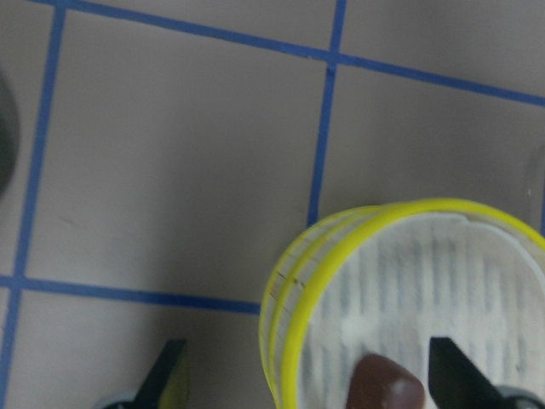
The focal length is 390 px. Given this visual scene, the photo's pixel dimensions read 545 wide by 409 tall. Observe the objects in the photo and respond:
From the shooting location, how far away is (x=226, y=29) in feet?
1.19

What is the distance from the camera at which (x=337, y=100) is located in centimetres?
37.6

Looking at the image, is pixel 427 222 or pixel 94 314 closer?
pixel 427 222

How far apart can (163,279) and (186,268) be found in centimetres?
2.2

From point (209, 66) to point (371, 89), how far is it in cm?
15.6

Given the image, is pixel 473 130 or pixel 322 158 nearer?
pixel 322 158

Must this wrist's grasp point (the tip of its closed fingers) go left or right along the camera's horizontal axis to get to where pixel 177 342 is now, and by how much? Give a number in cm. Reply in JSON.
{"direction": "left", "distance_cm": 4.7}

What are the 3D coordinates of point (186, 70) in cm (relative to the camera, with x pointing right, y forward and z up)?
(-8.1, 35.5, 12.0)

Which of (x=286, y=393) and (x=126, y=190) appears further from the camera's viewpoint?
(x=126, y=190)

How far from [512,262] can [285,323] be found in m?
0.18

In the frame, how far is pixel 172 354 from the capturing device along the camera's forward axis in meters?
0.13

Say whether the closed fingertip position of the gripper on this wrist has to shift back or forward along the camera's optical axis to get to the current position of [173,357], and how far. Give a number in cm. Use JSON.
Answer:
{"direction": "back", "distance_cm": 3.0}

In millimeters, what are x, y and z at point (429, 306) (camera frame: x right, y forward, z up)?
(112, 288, -75)

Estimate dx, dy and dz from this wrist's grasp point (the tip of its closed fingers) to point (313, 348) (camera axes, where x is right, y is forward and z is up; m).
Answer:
(0.014, 0.107, -0.040)

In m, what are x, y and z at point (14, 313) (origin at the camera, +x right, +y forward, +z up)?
(-0.217, 0.325, -0.091)

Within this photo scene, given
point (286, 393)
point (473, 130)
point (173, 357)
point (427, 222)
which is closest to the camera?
point (173, 357)

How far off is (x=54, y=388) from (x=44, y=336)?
0.04 metres

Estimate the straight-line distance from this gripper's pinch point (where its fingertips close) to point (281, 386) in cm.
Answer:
9.4

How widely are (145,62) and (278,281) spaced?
225mm

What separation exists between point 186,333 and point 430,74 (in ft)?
1.11

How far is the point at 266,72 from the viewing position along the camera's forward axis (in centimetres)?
36.6

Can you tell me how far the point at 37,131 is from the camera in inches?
13.16

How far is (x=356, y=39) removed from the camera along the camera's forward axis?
1.250 ft

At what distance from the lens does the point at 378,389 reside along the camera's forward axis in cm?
24.7

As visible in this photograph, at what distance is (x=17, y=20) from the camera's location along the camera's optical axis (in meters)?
0.34

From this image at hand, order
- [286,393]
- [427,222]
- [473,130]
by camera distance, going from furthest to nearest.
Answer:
[473,130] > [427,222] > [286,393]

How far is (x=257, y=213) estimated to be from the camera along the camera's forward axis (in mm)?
359
